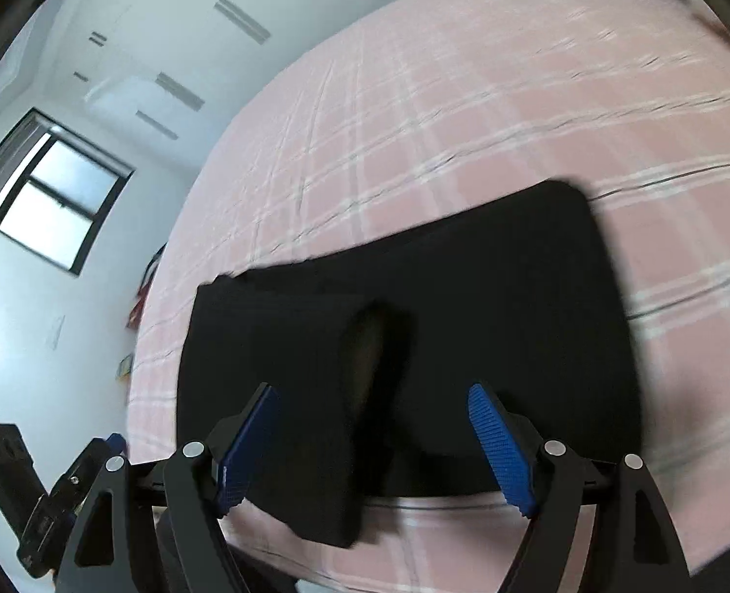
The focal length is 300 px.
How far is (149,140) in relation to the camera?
198.9cm

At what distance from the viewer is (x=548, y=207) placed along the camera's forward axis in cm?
18.8

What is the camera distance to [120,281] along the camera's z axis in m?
1.815

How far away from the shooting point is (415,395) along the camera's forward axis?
0.646 ft

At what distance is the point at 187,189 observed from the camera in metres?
2.507

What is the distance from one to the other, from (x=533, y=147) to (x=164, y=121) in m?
2.879

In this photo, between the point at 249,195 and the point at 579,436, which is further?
the point at 249,195

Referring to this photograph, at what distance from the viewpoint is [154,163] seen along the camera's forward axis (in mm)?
2179

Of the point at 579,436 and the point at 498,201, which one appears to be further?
the point at 498,201

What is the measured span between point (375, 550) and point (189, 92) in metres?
2.774

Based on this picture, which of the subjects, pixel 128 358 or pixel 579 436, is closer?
pixel 579 436

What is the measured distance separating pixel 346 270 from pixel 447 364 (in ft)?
0.457

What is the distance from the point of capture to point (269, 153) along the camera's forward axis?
0.598 m

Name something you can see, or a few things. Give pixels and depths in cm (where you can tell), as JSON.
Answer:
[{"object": "window", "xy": [55, 191]}, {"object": "pants", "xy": [493, 333], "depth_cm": 18.2}]

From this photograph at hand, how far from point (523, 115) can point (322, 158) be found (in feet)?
0.980

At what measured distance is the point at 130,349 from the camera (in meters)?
1.771

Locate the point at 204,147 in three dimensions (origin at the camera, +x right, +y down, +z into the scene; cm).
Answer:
(-144.9, -135.4, 220.3)

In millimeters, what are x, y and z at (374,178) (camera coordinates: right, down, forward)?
(10, -138, 333)
